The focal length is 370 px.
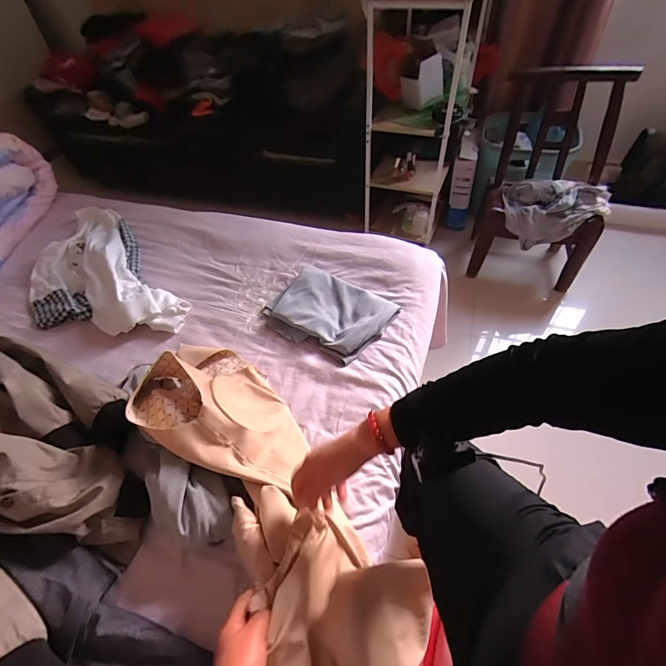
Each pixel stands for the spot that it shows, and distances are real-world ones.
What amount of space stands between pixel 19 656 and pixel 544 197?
182.9 centimetres

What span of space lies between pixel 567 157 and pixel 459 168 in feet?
1.494

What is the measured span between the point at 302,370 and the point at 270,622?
424mm

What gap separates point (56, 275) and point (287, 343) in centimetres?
67.7

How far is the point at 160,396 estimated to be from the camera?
621mm

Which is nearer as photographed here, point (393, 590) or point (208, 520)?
point (393, 590)

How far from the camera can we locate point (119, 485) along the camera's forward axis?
56.8 centimetres

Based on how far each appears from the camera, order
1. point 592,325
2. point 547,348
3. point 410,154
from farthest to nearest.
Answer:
1. point 592,325
2. point 410,154
3. point 547,348

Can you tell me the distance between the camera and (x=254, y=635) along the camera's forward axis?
1.227 ft

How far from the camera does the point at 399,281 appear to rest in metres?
0.875

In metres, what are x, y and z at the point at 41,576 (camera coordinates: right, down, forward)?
(-0.409, 0.341, 0.519)

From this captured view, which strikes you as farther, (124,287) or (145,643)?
(124,287)

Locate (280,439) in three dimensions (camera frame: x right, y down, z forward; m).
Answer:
(-0.087, 0.175, 0.612)

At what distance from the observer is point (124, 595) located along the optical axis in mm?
524

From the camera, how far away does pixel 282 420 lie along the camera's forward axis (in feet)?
2.118

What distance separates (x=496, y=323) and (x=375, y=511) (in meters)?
1.205

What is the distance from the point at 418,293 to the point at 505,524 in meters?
0.510

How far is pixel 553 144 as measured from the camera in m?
1.597

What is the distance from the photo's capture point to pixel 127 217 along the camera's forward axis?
43.69 inches

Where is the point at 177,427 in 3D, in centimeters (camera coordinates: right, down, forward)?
(-24.0, 14.6, 57.2)

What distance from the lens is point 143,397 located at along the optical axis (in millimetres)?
645

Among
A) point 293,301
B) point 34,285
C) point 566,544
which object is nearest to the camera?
point 566,544

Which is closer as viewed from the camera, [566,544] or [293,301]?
[566,544]
